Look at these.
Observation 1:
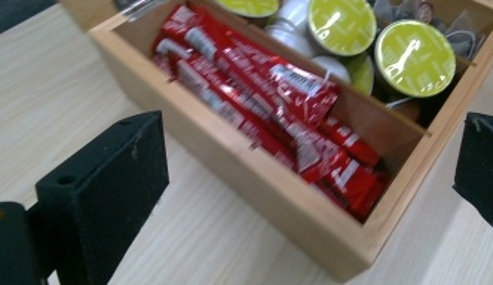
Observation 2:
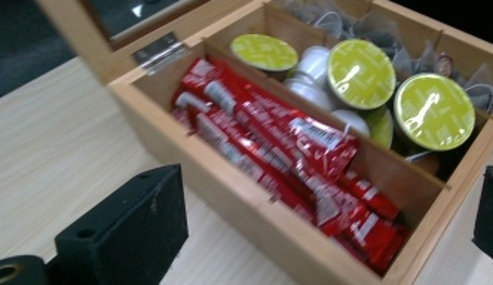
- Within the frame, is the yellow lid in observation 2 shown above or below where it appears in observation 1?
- Below.
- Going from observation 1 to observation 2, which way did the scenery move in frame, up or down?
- Down.
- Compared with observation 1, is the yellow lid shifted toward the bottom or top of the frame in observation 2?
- Bottom.
